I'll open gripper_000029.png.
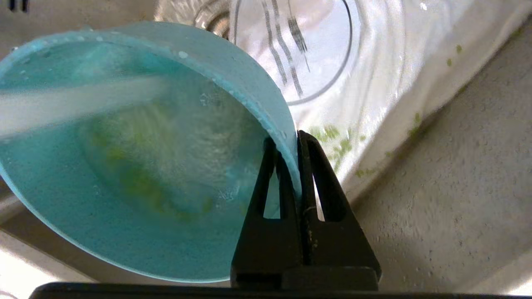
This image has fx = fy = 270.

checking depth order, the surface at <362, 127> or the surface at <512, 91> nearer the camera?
The surface at <512, 91>.
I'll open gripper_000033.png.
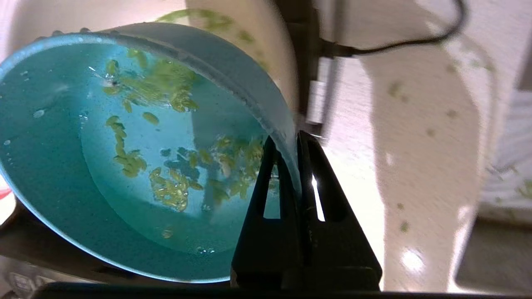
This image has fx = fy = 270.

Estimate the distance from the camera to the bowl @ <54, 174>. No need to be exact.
143 mm.
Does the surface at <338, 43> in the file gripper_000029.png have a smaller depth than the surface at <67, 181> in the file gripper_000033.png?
No.
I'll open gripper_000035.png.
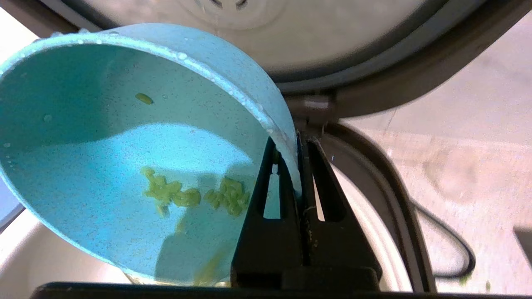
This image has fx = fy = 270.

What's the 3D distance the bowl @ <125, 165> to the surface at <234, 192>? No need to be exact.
74 mm.
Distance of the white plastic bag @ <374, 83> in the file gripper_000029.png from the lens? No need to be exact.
324 mm.
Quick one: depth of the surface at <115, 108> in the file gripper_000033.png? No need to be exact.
149 mm.
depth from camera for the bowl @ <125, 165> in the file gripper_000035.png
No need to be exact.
175 mm.
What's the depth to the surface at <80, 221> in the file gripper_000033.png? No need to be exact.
150 mm.
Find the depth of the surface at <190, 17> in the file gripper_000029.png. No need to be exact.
357 mm.
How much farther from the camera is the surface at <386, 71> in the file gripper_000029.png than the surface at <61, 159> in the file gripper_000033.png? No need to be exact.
170 mm.
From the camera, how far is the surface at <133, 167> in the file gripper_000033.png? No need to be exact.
166 mm.
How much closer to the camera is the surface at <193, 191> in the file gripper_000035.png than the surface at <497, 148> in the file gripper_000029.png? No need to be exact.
40 mm.
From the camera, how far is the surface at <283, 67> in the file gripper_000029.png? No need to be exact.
340 mm.
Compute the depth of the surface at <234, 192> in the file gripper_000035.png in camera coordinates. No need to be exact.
179 mm.
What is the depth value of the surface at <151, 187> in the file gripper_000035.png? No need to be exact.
181 mm.
